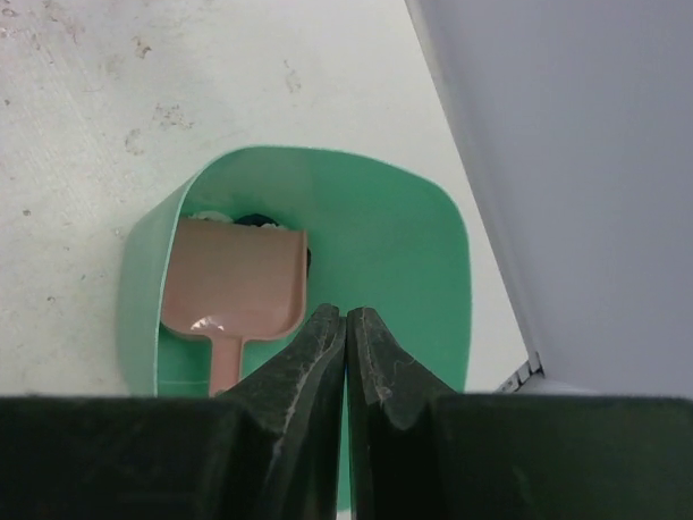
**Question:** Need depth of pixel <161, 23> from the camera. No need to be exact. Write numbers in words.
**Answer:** Forty-eight centimetres.

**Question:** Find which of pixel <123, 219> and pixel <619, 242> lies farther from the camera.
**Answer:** Pixel <619, 242>.

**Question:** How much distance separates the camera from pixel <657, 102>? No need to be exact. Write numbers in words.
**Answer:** Forty-nine centimetres.

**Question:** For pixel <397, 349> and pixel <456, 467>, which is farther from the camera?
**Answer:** Pixel <397, 349>.

